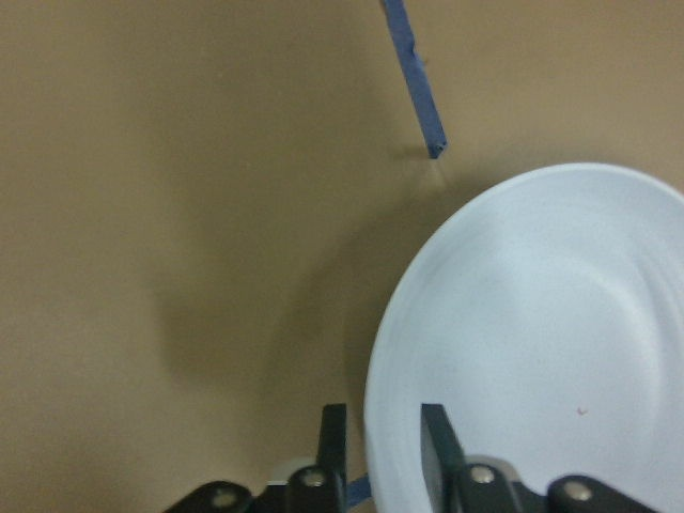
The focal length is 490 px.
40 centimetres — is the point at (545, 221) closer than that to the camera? Yes
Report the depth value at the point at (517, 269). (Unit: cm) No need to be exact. Roughly 22 centimetres
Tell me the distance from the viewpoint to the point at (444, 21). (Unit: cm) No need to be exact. Roughly 21 centimetres
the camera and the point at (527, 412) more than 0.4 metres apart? No
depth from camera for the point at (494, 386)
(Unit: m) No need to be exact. Roughly 0.22 metres
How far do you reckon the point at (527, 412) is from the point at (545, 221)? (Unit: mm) Roughly 87 millimetres
